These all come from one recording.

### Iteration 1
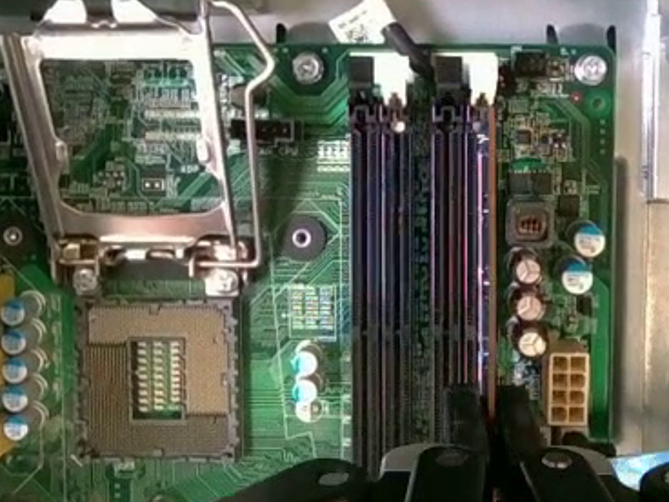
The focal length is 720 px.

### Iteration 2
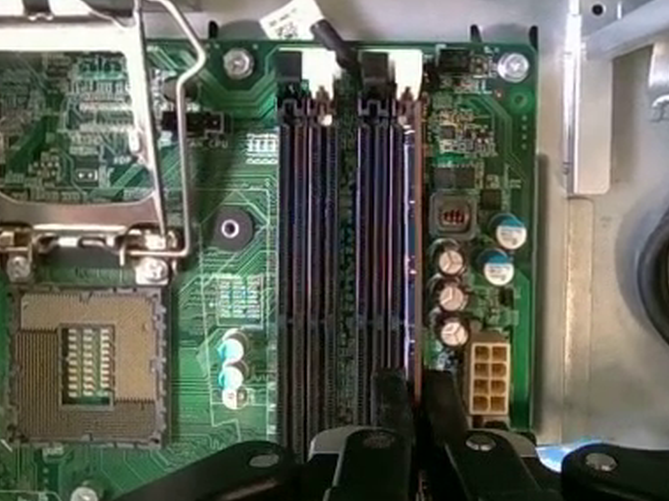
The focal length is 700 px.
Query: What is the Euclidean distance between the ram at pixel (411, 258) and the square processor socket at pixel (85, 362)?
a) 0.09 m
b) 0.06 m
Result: a) 0.09 m

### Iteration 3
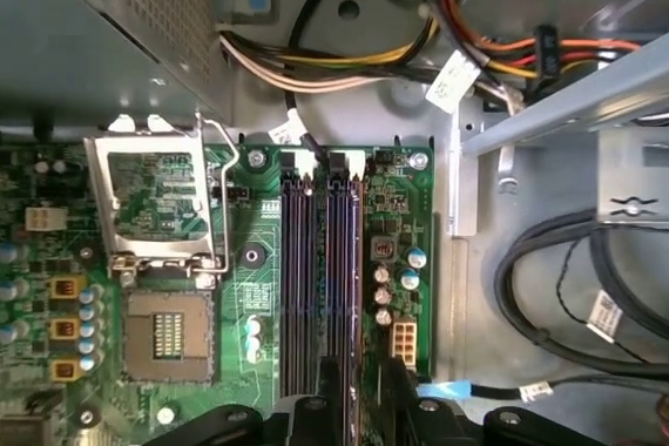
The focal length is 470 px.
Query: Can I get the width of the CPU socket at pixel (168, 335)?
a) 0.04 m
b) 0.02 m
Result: a) 0.04 m
